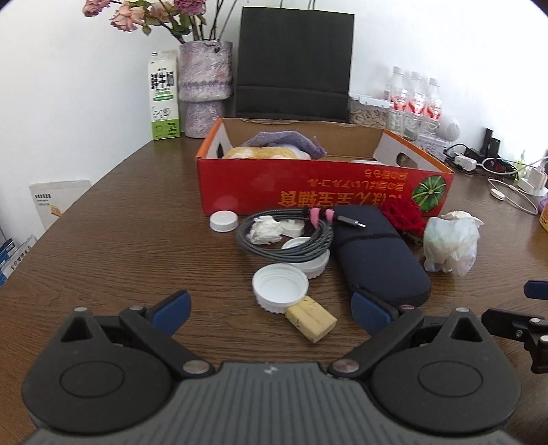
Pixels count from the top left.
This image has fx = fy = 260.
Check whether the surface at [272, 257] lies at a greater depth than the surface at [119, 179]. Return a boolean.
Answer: false
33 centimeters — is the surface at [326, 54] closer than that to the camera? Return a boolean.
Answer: false
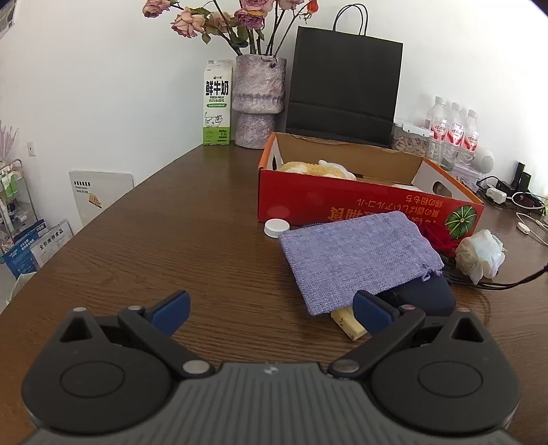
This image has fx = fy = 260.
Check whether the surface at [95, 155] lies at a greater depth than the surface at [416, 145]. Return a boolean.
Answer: true
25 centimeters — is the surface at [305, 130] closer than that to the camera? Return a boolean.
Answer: false
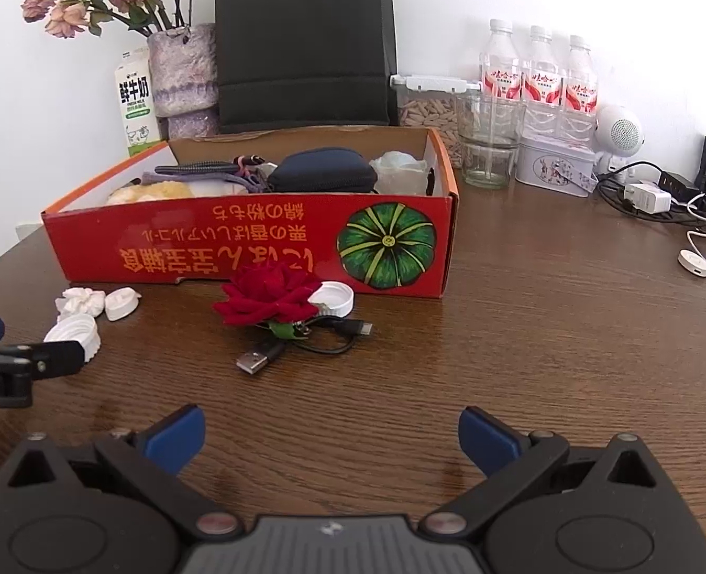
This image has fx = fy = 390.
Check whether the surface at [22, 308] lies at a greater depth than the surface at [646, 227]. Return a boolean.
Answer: false
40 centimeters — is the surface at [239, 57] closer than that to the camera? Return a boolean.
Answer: false
